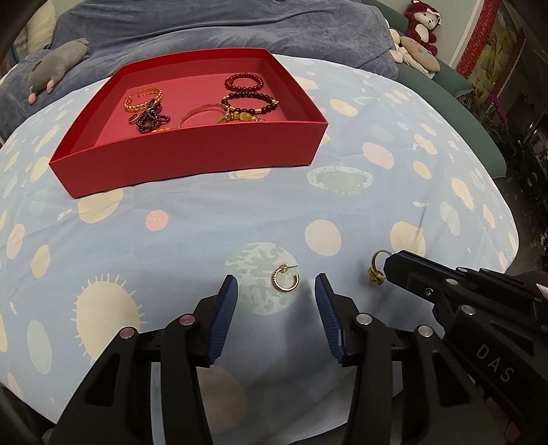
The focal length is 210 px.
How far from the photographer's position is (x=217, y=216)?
15.4cm

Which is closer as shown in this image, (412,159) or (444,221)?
(444,221)

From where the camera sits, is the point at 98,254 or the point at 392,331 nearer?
the point at 392,331

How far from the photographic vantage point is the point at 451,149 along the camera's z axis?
0.307 meters

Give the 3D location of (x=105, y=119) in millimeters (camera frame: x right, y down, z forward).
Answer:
(-221, -135, 190)

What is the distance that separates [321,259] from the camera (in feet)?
0.489

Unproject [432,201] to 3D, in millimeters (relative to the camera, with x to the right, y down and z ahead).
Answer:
(191, -25, 205)

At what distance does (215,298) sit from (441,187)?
0.300m

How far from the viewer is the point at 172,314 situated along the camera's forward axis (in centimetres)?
11.4

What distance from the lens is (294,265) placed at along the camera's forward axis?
0.143 meters

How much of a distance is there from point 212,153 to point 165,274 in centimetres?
9.5

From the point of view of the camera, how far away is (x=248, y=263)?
0.140m

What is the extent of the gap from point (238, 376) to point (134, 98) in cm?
35.7

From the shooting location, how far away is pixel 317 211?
0.170 m

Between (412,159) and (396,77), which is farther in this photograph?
(396,77)

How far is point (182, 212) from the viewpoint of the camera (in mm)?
151

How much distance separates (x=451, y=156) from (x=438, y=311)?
0.375 meters
